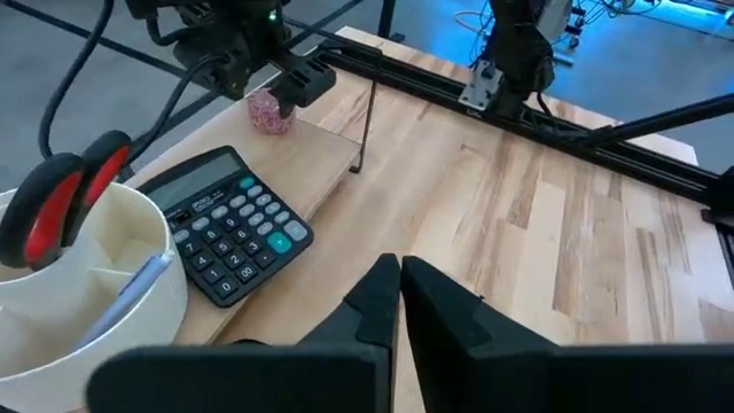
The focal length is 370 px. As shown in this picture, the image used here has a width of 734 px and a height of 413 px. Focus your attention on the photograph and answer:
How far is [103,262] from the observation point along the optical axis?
26.1 centimetres

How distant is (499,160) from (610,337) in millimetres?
325

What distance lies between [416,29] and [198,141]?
3.038 m

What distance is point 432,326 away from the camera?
0.243ft

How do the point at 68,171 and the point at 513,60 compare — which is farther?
the point at 513,60

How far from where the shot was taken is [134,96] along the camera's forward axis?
6.421 feet

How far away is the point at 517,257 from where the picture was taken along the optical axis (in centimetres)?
50.5

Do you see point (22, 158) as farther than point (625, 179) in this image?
Yes

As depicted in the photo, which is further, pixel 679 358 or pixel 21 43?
pixel 21 43

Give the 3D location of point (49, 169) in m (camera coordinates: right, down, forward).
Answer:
(-0.143, -0.018, 0.164)

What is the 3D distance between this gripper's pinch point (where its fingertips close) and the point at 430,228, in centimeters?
41.4

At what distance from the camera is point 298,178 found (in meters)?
0.473

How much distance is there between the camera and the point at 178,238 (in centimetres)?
34.9

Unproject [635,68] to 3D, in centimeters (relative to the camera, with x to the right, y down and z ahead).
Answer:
(228.6, -121.6, 315.0)

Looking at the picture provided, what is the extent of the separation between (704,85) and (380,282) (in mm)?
4275

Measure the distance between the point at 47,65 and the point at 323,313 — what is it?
2.446 meters

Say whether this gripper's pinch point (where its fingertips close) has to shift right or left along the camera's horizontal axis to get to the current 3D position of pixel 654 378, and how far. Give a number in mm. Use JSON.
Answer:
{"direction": "right", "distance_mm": 17}

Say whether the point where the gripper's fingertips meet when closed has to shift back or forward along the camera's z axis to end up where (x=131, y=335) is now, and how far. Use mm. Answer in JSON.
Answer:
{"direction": "forward", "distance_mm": 130}

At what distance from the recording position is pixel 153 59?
220.4 centimetres

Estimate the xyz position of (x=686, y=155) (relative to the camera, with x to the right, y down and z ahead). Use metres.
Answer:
(0.630, -0.108, 0.730)

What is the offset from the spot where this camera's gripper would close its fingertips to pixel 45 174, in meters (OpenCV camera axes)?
(-0.154, -0.035, 0.054)

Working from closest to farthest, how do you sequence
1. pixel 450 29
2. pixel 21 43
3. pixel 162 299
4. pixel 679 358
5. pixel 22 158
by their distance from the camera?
pixel 679 358
pixel 162 299
pixel 22 158
pixel 21 43
pixel 450 29

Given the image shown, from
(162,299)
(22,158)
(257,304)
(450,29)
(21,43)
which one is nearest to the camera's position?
(162,299)

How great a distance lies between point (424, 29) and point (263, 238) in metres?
3.216

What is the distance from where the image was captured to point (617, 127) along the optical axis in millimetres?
636

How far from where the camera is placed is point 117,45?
88.42 inches

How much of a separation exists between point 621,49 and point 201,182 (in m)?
4.177
